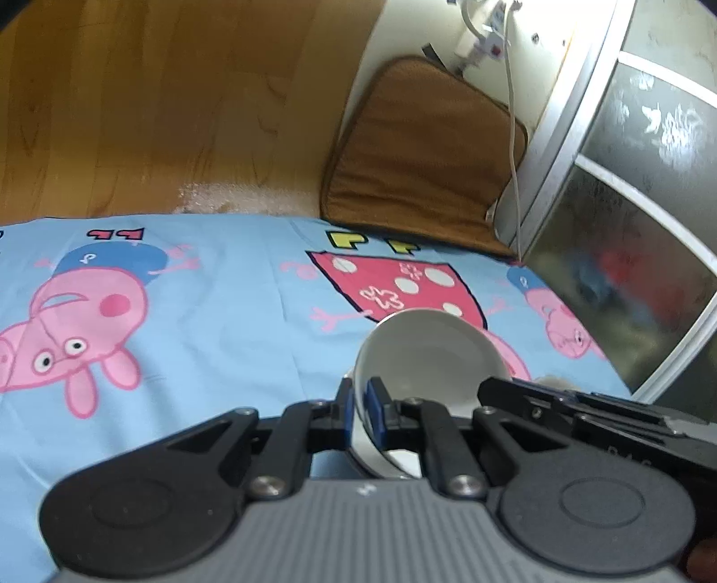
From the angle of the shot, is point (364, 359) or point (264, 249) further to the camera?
point (264, 249)

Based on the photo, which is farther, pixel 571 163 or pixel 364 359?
pixel 571 163

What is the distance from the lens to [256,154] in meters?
0.431

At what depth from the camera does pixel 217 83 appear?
33.5 cm

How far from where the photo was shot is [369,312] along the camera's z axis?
1.068ft

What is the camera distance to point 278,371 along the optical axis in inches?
9.33

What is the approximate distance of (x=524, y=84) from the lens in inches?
19.39

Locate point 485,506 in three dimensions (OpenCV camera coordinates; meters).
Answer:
(0.022, 0.037, 0.052)

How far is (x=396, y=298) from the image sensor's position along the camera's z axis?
36.0cm

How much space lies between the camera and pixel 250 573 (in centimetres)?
3.5

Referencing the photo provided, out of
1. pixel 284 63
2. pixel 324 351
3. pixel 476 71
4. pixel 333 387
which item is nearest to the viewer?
pixel 333 387

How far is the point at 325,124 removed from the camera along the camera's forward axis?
0.441m

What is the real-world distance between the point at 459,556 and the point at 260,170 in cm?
50.7

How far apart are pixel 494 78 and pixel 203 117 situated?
0.492 metres

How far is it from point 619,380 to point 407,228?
405 mm

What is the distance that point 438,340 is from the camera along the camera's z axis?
17.6cm

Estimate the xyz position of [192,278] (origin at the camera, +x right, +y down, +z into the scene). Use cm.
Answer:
(-16.4, -2.8, 28.5)

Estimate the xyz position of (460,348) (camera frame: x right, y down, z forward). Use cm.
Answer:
(5.2, 2.2, 17.9)

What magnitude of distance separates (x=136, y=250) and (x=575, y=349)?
0.561 m

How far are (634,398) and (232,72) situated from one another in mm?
797

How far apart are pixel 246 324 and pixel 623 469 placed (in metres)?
0.264

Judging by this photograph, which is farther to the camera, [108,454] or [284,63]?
[284,63]

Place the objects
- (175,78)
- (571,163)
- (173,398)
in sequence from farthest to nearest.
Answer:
(571,163), (175,78), (173,398)
